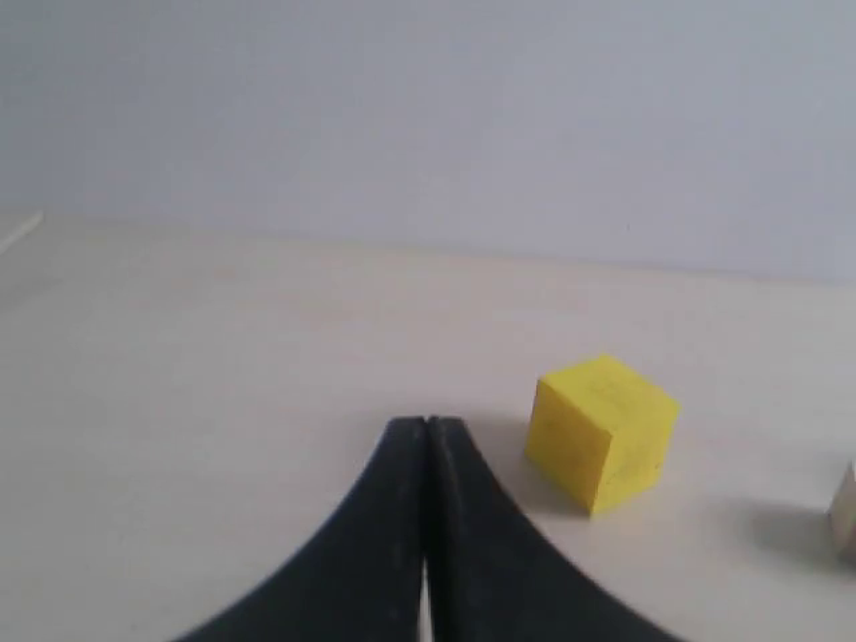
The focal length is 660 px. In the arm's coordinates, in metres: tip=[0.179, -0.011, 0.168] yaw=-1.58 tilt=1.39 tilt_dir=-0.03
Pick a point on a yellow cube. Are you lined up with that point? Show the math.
Yellow cube: at (601, 430)
Going straight down, the gripper lands: below the image
Gap right in the image: about 0.109 m
Gap up in the image: about 0.189 m
Image right, in the arm's axes = (cos(yaw), sin(yaw)) = (cos(-1.58), sin(-1.58)) = (-0.009, -1.000)
Image up, in the arm's axes = (-sin(yaw), cos(yaw)) = (1.000, -0.009)
Move = gap right * image right + gap up * image up = 0.109 * (-0.009, -1.000) + 0.189 * (1.000, -0.009) = (0.188, -0.111) m
Goal = tip + move = (0.179, -0.011) + (0.188, -0.111) = (0.367, -0.122) m
Length of the move = sqrt(0.188^2 + (-0.111)^2) = 0.218 m
Lined up (within 0.02 m)? 0.218 >= 0.02, so no
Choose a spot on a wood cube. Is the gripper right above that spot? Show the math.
Wood cube: at (845, 511)
Going straight down, the gripper lands: below the image
Gap right in the image: about 0.254 m
Gap up in the image: about 0.174 m
Image right, in the arm's axes = (cos(yaw), sin(yaw)) = (cos(-1.58), sin(-1.58)) = (-0.009, -1.000)
Image up, in the arm's axes = (-sin(yaw), cos(yaw)) = (1.000, -0.009)
Move = gap right * image right + gap up * image up = 0.254 * (-0.009, -1.000) + 0.174 * (1.000, -0.009) = (0.172, -0.256) m
Goal = tip + move = (0.179, -0.011) + (0.172, -0.256) = (0.351, -0.267) m
Length of the move = sqrt(0.172^2 + (-0.256)^2) = 0.308 m
Lined up (within 0.02 m)? 0.308 >= 0.02, so no
